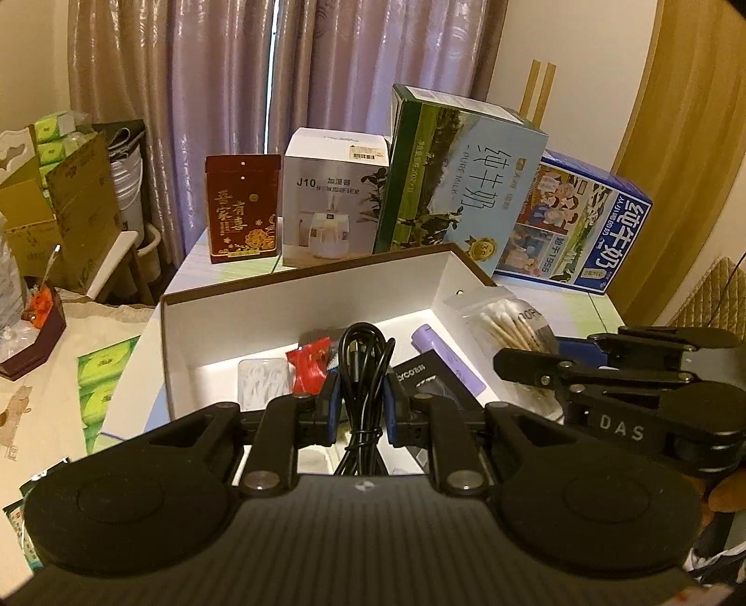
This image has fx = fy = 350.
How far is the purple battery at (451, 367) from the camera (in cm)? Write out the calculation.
Physical size ~ 11.1 cm
Opposite edges: (415, 330), (478, 394)
Size in the image = sqrt((478 - 415)**2 + (394 - 330)**2) = 90 px
Distance = focal length * physical size / size in the image = 350 * 11.1 / 90 = 43.2 cm
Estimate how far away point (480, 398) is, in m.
0.389
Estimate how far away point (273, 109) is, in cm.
113.4
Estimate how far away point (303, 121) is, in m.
1.185
